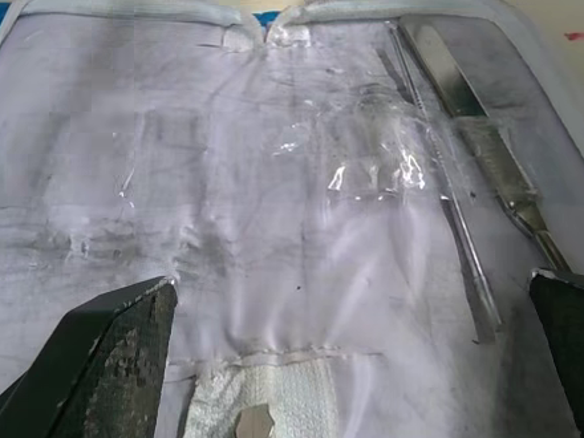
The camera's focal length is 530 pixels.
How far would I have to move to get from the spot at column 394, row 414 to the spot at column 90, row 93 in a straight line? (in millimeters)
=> 127
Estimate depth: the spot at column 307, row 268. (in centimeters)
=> 11.3
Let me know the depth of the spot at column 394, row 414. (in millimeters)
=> 90
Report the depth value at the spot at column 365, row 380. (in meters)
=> 0.095
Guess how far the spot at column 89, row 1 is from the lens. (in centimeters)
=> 19.1
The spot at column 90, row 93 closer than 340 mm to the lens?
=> Yes.
